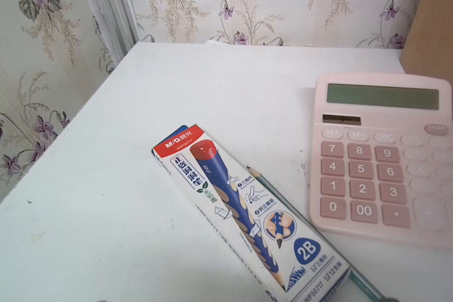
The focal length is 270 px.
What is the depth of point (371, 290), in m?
0.17
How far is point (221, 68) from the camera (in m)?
0.37
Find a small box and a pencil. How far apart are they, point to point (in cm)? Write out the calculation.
Small box: at (298, 268), depth ≈ 17.3 cm
Pencil: at (360, 280), depth ≈ 17.7 cm
Gap across the image ≈ 4.2 cm
Depth gap = 17.7 − 17.3 = 0.4 cm
Total distance = √(gap across the image² + depth gap²) = √(4.2² + 0.4²) = 4.2 cm
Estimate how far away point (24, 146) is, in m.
0.32
